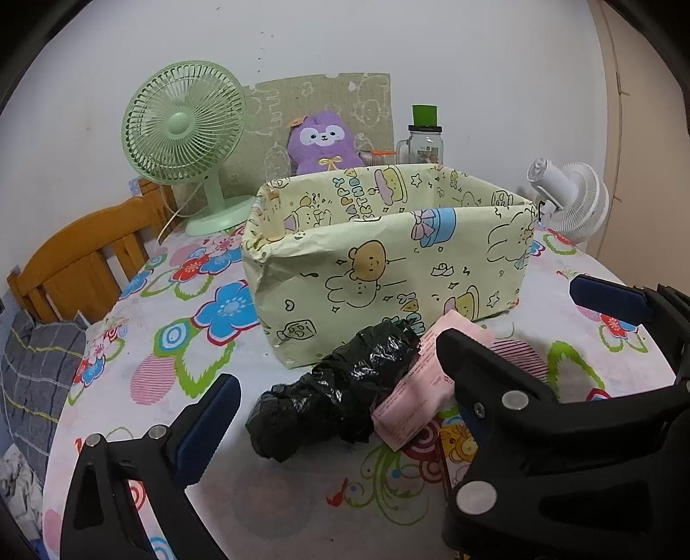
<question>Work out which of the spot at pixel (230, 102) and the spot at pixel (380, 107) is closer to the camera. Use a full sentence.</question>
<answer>Of the spot at pixel (230, 102) and the spot at pixel (380, 107), the camera is closer to the spot at pixel (230, 102).</answer>
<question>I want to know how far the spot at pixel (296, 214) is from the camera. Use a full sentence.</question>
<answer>The spot at pixel (296, 214) lies at roughly 10.1 inches from the camera.</answer>
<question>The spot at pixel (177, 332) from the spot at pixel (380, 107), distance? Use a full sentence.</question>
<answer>Measured point to point, the spot at pixel (177, 332) and the spot at pixel (380, 107) are 24.5 inches apart.</answer>
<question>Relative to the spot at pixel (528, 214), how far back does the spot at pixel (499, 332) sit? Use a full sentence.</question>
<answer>Behind the spot at pixel (528, 214), at a greater camera distance, sits the spot at pixel (499, 332), by 1.8 inches.</answer>
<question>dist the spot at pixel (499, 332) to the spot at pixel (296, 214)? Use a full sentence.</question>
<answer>The 3D distance between the spot at pixel (499, 332) and the spot at pixel (296, 214) comes to 8.6 inches.</answer>
